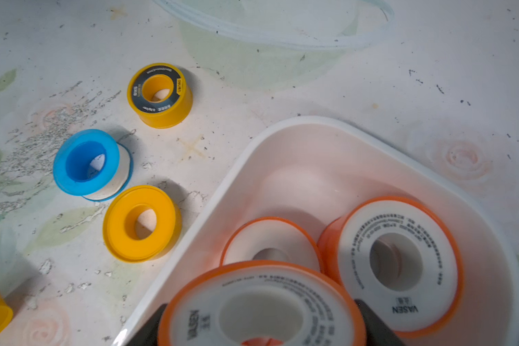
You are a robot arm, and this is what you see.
object width the yellow spool @ column 162, row 112: 5 cm
the white-faced orange spool @ column 363, row 239 or the yellow spool @ column 162, row 112 nearer camera: the white-faced orange spool
true distance the white-faced orange spool @ column 363, row 239 to the yellow spool @ column 162, row 112: 19 cm
